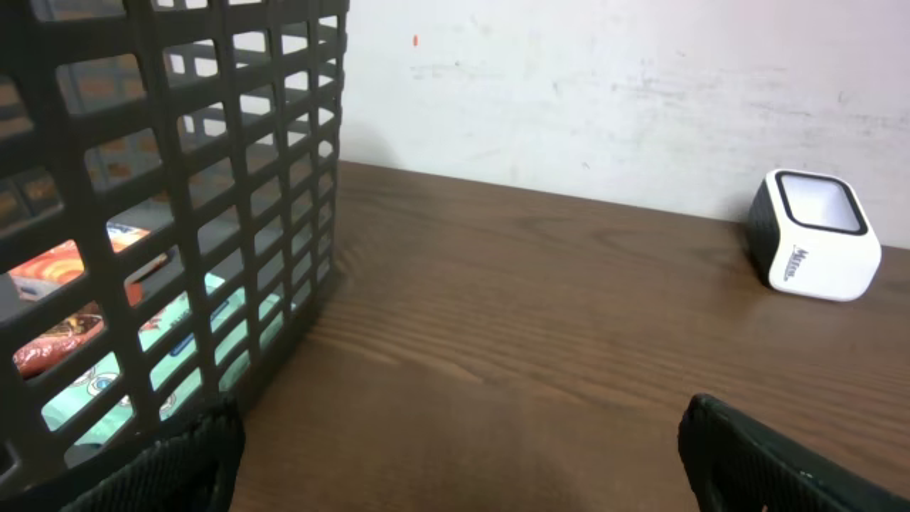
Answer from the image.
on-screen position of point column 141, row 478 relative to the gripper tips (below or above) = below
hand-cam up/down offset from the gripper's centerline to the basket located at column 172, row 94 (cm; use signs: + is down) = -5.4
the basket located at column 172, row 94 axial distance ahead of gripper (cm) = 9.0
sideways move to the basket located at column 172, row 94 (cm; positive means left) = +9.4
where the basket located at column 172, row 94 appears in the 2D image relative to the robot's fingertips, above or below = above
